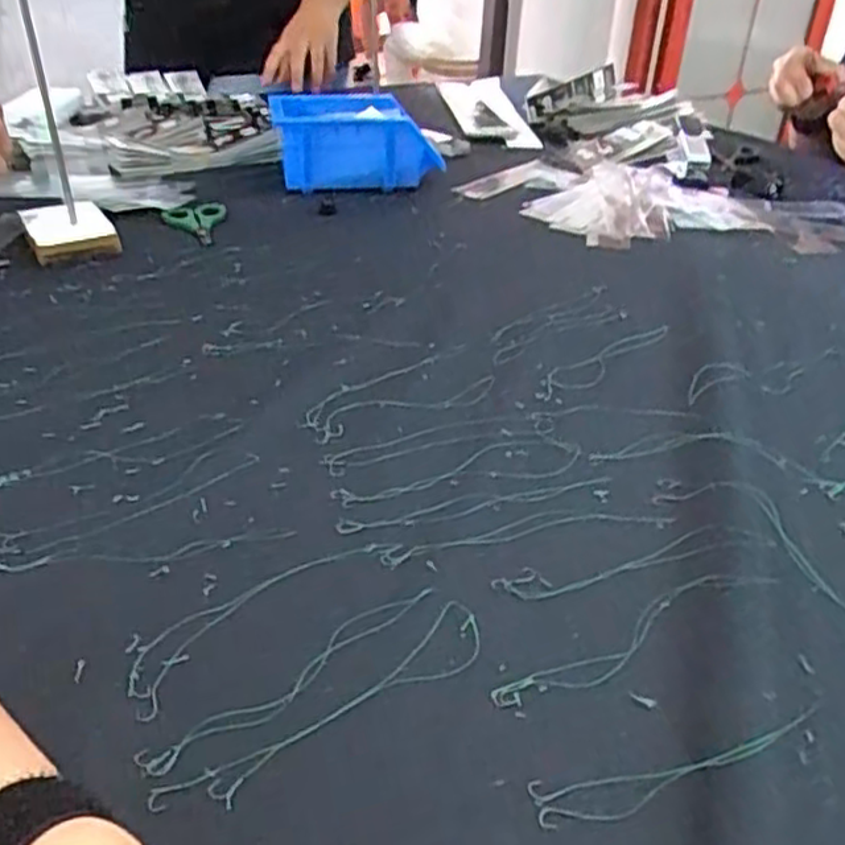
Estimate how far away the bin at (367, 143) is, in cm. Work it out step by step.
Opposite edges: (281, 160), (442, 157)
Actual span ≈ 18.1 cm
Span in pixels = √((442 - 281)² + (160 - 157)²) = 161 px
Focal length ≈ 840 px
Distance from the camera = focal length × actual span / span in pixels = 840 × 18.1 / 161 = 94.4 cm
